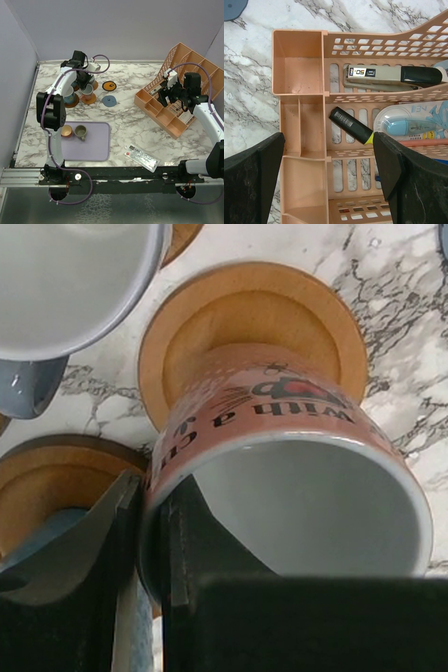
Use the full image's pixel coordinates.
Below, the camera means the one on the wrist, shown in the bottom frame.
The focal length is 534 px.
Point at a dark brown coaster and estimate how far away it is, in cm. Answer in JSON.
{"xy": [33, 482], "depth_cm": 24.2}
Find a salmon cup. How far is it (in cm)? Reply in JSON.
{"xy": [285, 475], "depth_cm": 17.8}
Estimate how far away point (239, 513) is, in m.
0.178
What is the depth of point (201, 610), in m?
0.032
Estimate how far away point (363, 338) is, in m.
0.205
